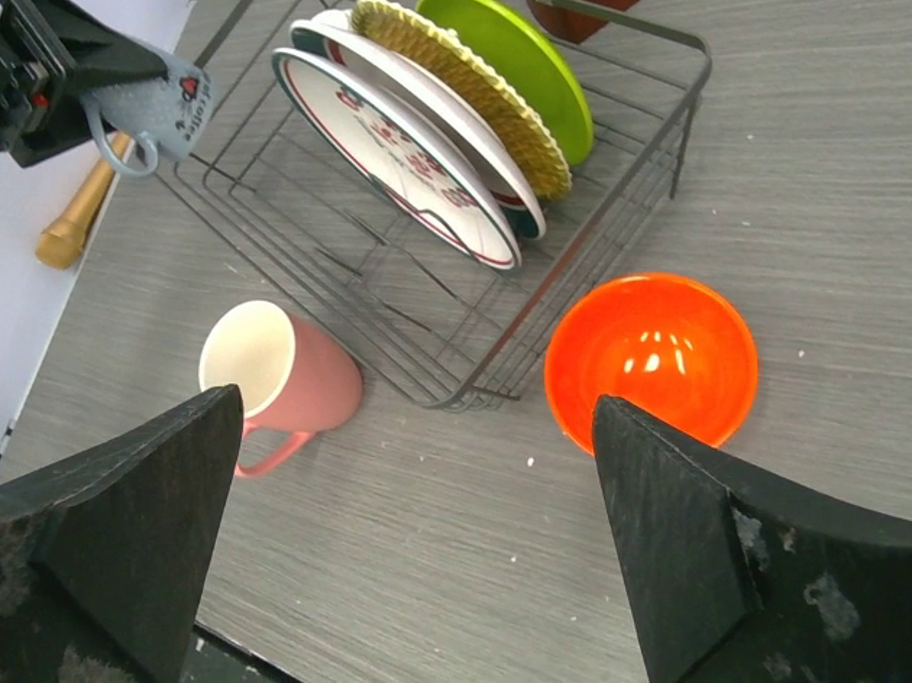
(1) If this photo were rotated a quarter turn clockwise, which part would the orange-red bowl at (x=653, y=342) end up in, bottom or top?
(A) top (B) bottom
Solution: (B) bottom
(2) Should a person facing the camera turn left to look at the orange-red bowl at (x=653, y=342)?
(A) yes (B) no
Solution: (A) yes
